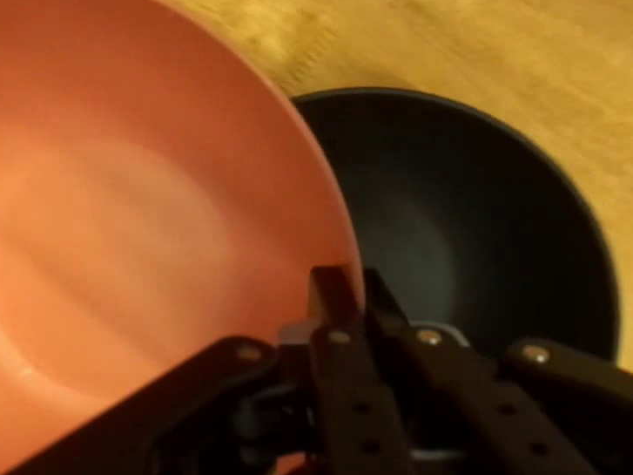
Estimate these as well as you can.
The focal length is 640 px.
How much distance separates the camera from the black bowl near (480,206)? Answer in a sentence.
The depth is 10.3 in.
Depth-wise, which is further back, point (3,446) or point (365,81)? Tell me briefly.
Looks like point (365,81).
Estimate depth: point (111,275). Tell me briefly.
Somewhere near 8.8 in.
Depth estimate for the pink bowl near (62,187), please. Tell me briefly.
About 8.5 in.
